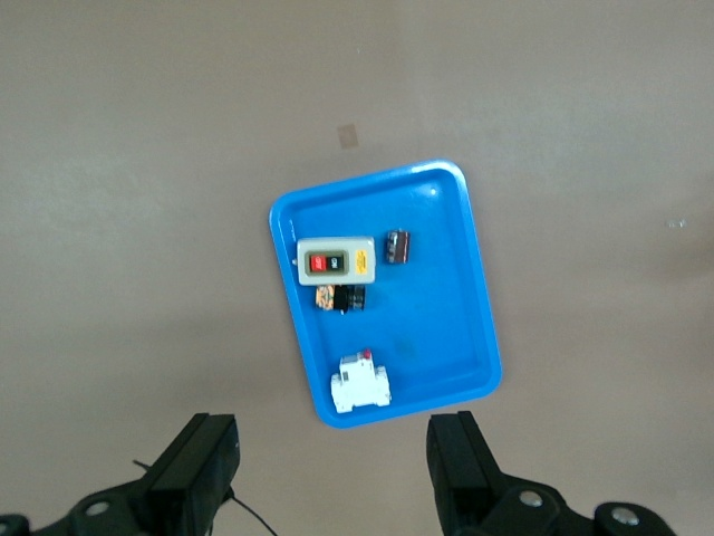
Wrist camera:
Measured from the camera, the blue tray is 62 centimetres away.
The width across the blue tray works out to 26 centimetres.
